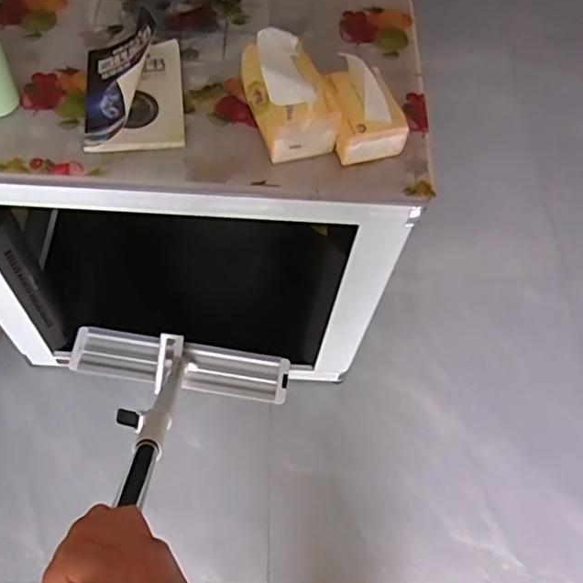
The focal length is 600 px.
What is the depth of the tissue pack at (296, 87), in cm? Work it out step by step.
Endpoints: (262, 29), (314, 157)
Real size: about 19.5 cm
Apparent size = sqrt((314 - 262)^2 + (157 - 29)^2) = 138 px
Depth = focal length * real size / apparent size = 600 * 19.5 / 138 = 84.8 cm
